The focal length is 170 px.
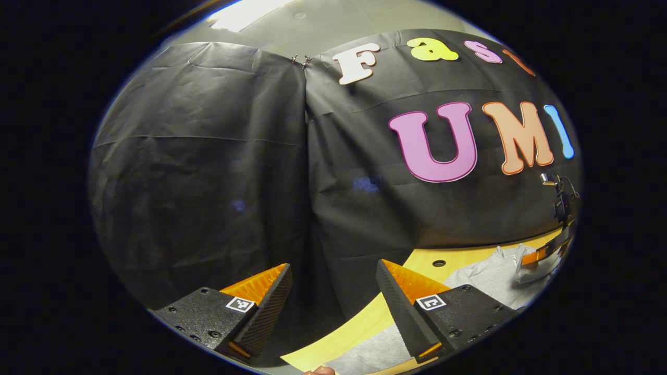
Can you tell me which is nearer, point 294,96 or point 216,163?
point 216,163

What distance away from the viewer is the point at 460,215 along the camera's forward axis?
0.499 meters

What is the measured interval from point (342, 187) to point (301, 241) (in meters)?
0.310

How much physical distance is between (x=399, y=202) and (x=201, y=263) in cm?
70.7

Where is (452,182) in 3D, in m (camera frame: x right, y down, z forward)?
(0.436, -0.029, 0.500)

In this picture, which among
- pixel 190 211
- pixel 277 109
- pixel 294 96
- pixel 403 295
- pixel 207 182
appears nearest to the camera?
pixel 403 295

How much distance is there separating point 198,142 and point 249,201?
9.67 inches

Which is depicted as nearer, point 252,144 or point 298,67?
point 252,144

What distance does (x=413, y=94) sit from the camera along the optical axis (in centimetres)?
51.2

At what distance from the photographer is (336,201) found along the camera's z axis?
28.72 inches

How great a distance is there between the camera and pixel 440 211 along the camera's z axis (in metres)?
0.548

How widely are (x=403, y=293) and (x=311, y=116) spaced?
0.837m

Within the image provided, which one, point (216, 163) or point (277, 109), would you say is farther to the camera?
point (277, 109)

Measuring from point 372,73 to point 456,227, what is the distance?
84.1 cm

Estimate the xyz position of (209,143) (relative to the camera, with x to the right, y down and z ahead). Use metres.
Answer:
(-0.342, -0.144, 0.350)

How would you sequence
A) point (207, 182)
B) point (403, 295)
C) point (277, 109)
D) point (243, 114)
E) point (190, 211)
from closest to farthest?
point (403, 295) → point (190, 211) → point (207, 182) → point (243, 114) → point (277, 109)

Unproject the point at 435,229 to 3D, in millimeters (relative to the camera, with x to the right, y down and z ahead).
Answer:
(414, 184, 572)

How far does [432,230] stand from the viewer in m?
0.581

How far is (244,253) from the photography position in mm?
389

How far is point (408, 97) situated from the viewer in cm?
52.6

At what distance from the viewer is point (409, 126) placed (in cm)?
54.9

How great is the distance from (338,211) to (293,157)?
12.76 inches

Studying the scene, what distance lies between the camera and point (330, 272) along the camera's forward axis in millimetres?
720
